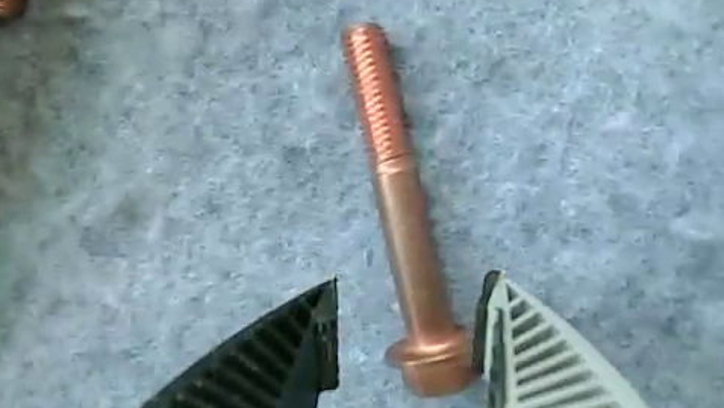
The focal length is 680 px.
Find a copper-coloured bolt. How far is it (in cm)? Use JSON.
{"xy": [400, 213], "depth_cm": 13.6}
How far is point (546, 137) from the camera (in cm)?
13.9
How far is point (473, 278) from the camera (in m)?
0.14
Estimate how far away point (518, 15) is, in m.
0.14
